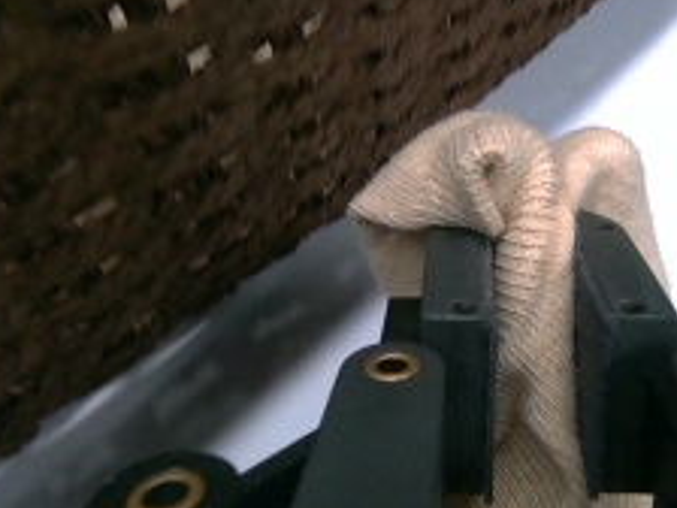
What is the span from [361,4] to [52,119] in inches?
2.46

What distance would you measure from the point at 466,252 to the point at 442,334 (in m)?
0.016

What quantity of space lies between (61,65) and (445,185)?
5.5cm

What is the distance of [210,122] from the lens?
0.122 m

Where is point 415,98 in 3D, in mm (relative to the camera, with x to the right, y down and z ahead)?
(20, -40, 167)

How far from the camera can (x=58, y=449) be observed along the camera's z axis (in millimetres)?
149

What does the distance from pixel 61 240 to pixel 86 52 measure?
0.033 meters

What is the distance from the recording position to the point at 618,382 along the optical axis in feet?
0.243

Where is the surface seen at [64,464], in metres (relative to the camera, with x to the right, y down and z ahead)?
(-0.055, 0.043, 0.147)

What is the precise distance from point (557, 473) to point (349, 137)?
9.5cm

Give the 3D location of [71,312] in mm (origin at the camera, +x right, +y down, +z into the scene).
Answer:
(-47, 10, 128)

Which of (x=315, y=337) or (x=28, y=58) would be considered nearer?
(x=28, y=58)

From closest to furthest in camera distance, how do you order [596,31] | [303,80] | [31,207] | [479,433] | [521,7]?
[479,433] → [31,207] → [303,80] → [521,7] → [596,31]

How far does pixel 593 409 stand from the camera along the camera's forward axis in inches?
3.09

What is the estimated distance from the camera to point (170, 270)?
5.52 inches

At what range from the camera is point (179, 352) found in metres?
0.158

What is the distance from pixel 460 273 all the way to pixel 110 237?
0.221ft

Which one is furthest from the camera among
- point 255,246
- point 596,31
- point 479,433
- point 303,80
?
point 596,31

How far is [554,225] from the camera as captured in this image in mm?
88

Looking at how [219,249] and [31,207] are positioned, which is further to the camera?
[219,249]

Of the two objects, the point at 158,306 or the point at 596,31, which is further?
the point at 596,31

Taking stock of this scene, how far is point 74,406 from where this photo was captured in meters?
0.152

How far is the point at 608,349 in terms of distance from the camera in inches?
2.88
